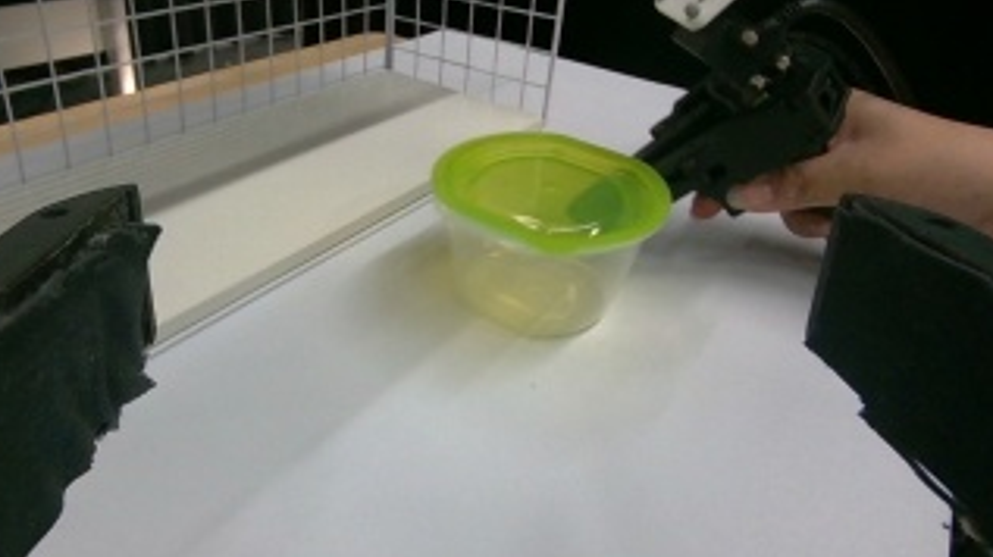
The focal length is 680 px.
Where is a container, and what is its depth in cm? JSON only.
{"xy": [552, 204], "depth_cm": 35.1}
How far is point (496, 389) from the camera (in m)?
0.277
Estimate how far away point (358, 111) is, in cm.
49.8
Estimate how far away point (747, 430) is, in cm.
26.6
